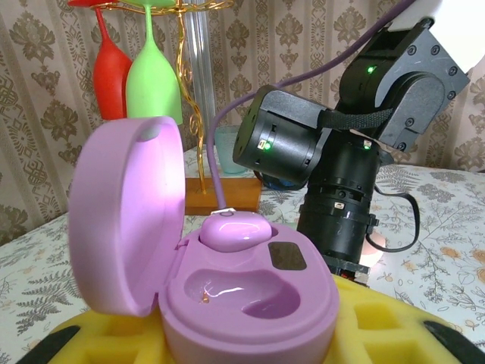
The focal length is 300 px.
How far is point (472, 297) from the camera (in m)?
0.314
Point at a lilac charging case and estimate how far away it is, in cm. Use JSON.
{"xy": [260, 303], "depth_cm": 6.5}
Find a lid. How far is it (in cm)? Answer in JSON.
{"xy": [142, 211], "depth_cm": 7.7}
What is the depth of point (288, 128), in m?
0.226
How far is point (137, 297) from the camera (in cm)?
5.5
